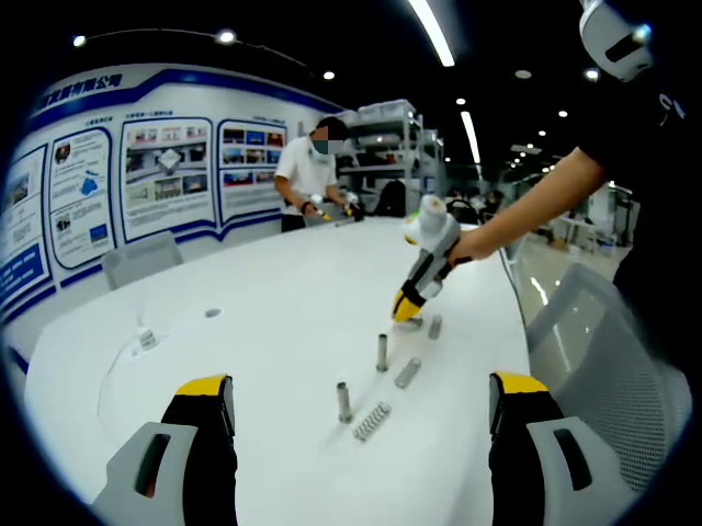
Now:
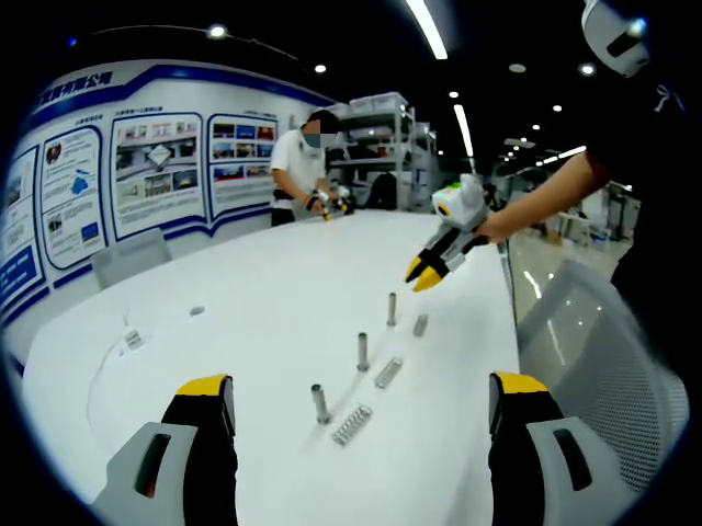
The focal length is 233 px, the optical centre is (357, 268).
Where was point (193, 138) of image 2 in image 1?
[203, 143]
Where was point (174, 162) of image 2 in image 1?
[184, 166]
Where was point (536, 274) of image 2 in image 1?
[543, 280]
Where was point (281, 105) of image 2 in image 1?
[290, 112]
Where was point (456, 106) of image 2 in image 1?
[463, 113]
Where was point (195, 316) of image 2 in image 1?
[211, 318]
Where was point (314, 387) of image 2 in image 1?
[339, 385]
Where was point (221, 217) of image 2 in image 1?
[230, 222]
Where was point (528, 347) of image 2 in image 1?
[537, 350]
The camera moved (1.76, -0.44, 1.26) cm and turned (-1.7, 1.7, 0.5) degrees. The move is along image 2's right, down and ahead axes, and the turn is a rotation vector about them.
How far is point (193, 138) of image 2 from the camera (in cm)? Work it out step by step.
Match in image 1: (203, 143)
Lens distortion: too large to triangulate
Depth ≈ 150.2 cm
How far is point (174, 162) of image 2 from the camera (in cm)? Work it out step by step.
Match in image 1: (184, 166)
Lens distortion: too large to triangulate
Depth ≈ 142.1 cm
